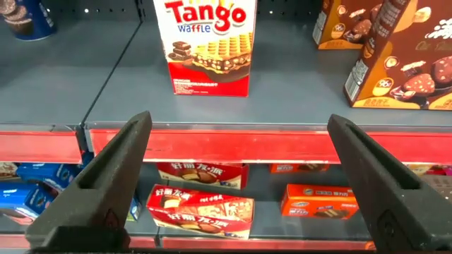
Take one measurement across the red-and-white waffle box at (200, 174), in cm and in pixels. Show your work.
Physical size ≈ 26.4 cm
Endpoints: (160, 174), (247, 176)
Apparent size = sqrt((247 - 160)^2 + (176 - 174)^2) = 87 px
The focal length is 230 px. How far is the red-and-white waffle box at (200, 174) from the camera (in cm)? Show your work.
Distance = focal length * physical size / apparent size = 230 * 26.4 / 87 = 69.8 cm
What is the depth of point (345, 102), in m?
0.32
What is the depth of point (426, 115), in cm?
29.3
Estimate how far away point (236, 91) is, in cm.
32.5
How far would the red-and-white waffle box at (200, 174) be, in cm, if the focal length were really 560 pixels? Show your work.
Distance = focal length * physical size / apparent size = 560 * 26.4 / 87 = 169.9 cm
